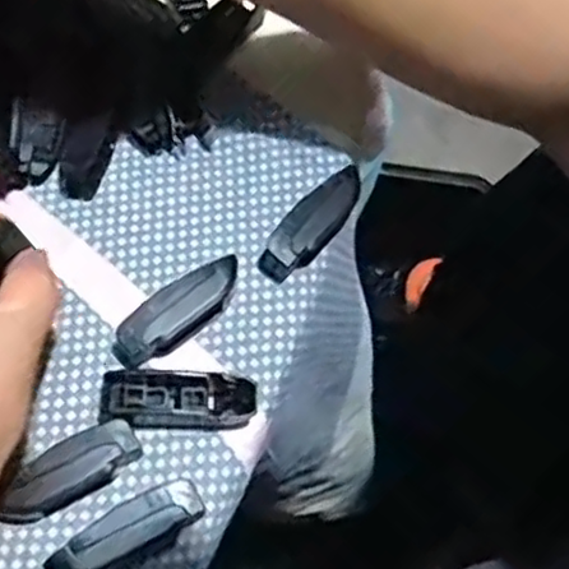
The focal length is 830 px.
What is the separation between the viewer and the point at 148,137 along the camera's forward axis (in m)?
0.35

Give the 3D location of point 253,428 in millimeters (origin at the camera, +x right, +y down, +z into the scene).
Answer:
(-12, 53, 310)

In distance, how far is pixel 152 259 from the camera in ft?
1.10

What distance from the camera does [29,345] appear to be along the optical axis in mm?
262

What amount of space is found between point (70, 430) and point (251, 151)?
0.14m

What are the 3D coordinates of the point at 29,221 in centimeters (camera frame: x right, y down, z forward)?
(-10.6, -2.6, 33.7)

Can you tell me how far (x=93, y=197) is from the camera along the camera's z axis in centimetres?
34.4

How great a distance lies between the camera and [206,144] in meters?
0.36

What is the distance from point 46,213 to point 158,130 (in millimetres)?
60

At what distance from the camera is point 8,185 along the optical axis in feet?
1.10

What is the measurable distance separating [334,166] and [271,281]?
6.1 cm

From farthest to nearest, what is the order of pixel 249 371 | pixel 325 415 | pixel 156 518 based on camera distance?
1. pixel 325 415
2. pixel 249 371
3. pixel 156 518

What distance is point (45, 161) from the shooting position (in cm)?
33.6

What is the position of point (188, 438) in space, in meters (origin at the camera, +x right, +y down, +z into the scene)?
(-0.036, 0.056, 0.305)

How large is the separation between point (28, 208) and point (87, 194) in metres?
0.03

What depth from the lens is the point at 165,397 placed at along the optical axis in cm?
30.4

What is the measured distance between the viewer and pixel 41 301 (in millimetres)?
274

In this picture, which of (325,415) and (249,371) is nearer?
(249,371)

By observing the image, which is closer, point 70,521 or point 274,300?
point 70,521

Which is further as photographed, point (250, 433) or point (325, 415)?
point (325, 415)

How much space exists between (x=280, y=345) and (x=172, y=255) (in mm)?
57

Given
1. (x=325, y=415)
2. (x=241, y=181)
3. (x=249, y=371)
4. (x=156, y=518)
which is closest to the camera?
(x=156, y=518)

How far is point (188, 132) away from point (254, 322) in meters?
0.09
